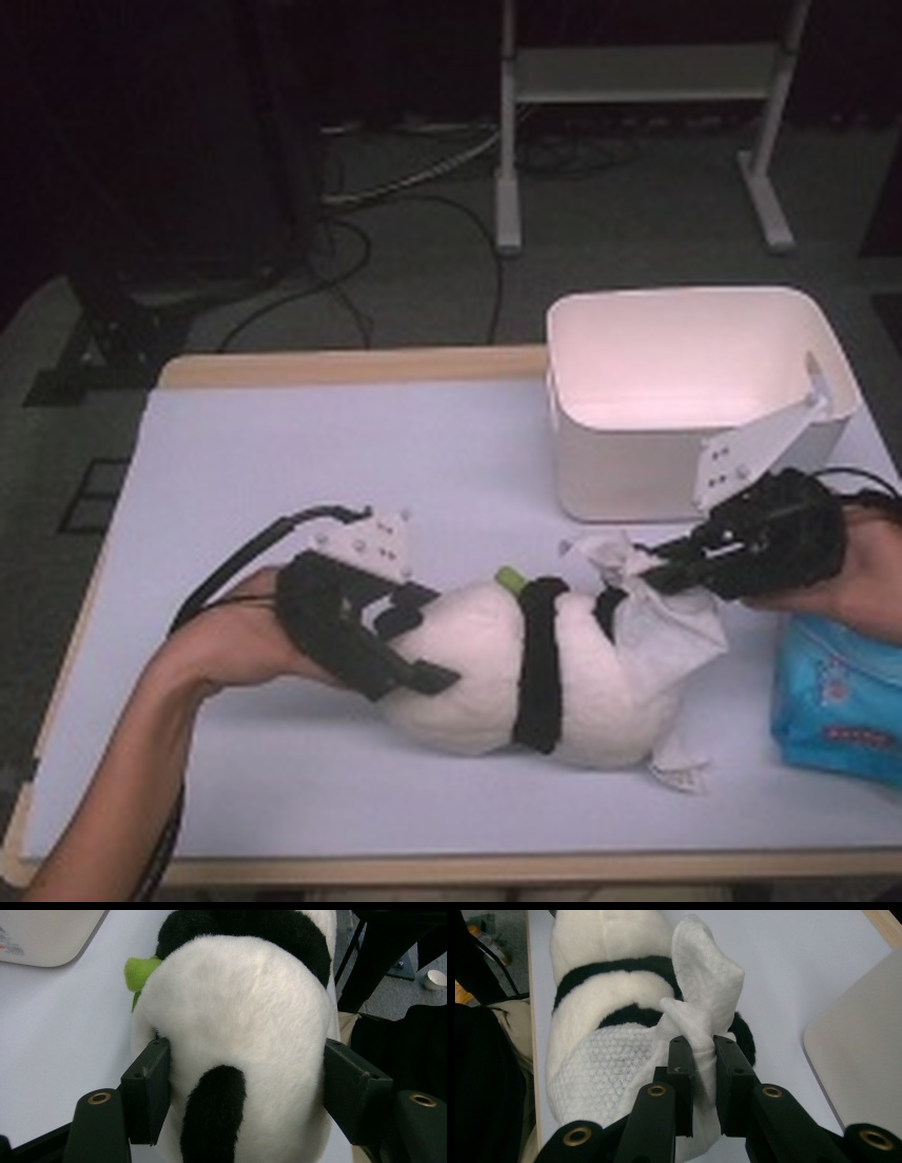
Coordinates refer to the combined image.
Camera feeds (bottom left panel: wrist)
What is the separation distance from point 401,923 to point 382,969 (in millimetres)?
126

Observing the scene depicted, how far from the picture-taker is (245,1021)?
0.261 ft

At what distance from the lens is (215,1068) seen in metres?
0.081

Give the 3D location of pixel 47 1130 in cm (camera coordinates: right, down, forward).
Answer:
(-14.1, 7.5, 18.1)

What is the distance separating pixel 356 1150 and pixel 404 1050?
14.7 centimetres

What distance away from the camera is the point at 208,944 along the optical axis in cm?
9.0

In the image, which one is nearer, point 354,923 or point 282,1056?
point 282,1056

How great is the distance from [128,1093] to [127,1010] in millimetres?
188

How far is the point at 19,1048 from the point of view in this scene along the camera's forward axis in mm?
208

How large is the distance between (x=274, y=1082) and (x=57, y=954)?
0.264 meters

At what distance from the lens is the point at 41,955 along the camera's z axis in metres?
0.227

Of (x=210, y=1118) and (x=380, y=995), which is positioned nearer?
(x=210, y=1118)

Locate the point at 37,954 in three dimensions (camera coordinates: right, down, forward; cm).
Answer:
(-18.3, -8.1, 22.3)

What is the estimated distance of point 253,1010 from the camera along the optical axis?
0.263 ft

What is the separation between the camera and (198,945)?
9.1cm

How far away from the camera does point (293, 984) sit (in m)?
0.085

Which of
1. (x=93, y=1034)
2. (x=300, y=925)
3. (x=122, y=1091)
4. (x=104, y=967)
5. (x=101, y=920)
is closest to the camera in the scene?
(x=122, y=1091)
